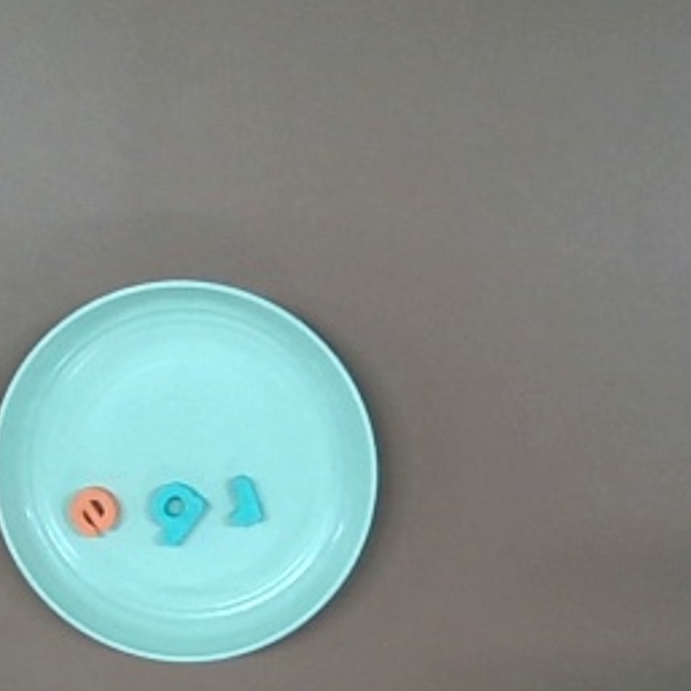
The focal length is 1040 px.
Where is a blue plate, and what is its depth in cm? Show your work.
Position in the image: (192, 401)
Endpoints: (182, 283), (182, 660)
Size in pixels = 660 - 283 = 377 px
Physical size ≈ 19.9 cm
Depth = focal length * physical size / size in pixels = 1040 * 19.9 / 377 = 54.9 cm
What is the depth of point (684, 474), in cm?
55.5
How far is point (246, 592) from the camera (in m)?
0.565
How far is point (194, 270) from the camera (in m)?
0.542
